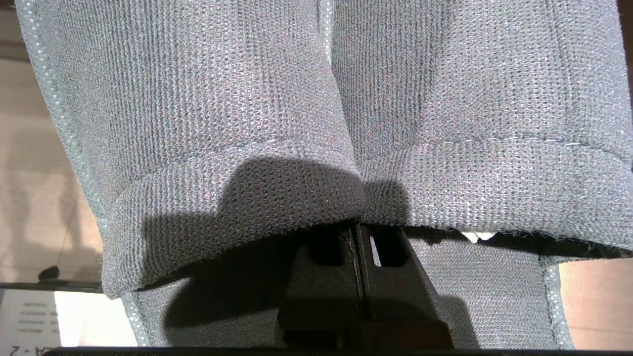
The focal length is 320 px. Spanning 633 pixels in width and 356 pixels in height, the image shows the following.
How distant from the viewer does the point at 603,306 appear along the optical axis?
629mm

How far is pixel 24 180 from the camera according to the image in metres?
0.671

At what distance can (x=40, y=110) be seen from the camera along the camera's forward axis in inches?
27.97

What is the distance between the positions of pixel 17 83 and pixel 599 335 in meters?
1.353

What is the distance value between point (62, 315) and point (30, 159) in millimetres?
479

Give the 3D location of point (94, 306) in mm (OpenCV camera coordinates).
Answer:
(-272, 158, 386)

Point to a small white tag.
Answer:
[476,236]

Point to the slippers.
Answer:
(208,99)

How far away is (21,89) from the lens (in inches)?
28.33

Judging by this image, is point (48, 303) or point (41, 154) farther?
point (41, 154)

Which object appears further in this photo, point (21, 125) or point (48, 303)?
point (21, 125)

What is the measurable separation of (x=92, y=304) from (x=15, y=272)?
1.333 feet

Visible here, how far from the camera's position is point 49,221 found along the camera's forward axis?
653mm

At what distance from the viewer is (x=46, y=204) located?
26.02 inches

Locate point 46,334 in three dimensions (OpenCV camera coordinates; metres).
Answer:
(-0.324, 0.188, 0.378)

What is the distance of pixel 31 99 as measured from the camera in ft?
2.344

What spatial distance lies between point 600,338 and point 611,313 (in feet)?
0.183

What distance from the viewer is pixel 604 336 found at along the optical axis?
61.5cm
